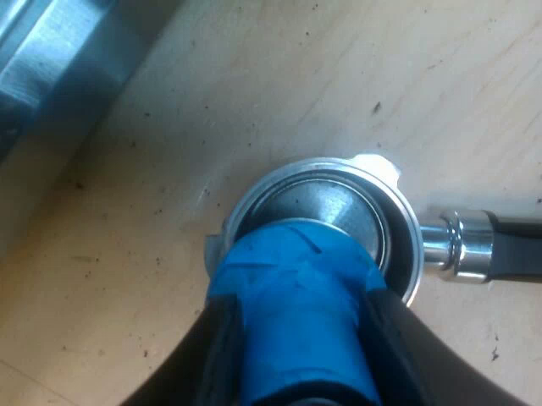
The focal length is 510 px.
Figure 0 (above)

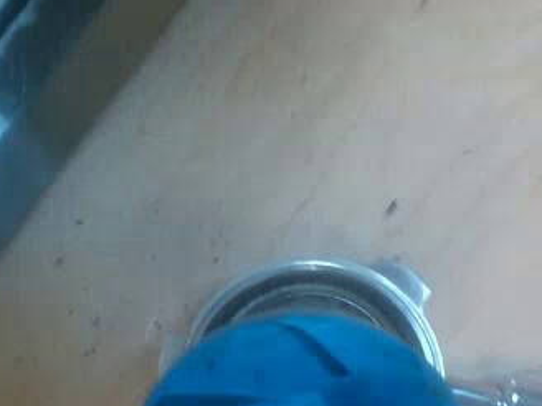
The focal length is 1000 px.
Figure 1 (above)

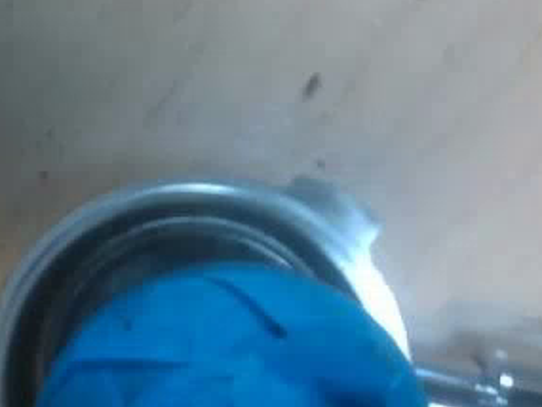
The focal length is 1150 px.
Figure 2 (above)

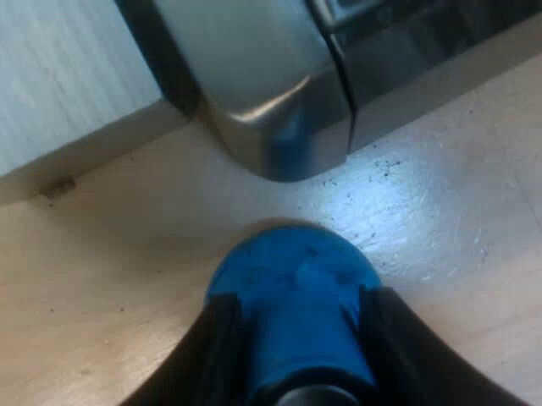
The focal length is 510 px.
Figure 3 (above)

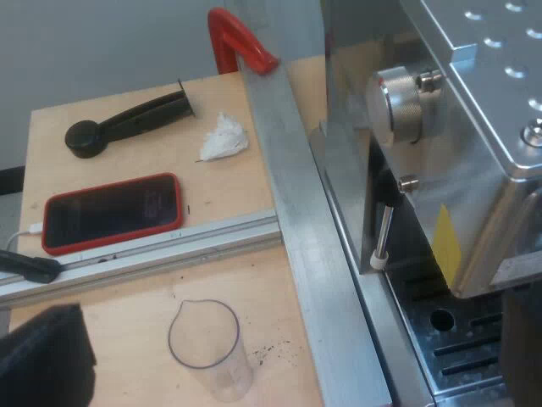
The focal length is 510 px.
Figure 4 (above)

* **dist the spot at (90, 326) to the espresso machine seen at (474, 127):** 43.7 cm
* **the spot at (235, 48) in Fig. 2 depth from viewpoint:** 19.7 cm
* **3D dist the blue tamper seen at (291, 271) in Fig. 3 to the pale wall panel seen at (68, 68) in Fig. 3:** 6.4 cm
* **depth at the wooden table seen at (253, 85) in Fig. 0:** 17.9 cm
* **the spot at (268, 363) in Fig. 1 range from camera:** 12.7 cm
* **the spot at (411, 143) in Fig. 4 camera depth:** 24.4 cm
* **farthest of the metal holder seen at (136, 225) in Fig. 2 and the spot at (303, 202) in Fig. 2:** The spot at (303, 202) in Fig. 2
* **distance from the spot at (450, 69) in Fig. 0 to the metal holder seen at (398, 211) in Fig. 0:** 6.5 cm
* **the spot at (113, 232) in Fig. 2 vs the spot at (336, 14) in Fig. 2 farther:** The spot at (336, 14) in Fig. 2
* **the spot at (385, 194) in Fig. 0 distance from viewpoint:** 16.1 cm
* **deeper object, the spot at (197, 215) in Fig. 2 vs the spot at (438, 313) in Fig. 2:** The spot at (438, 313) in Fig. 2
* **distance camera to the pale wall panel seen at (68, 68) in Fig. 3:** 8.5 cm
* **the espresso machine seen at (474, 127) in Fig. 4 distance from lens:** 18.1 cm
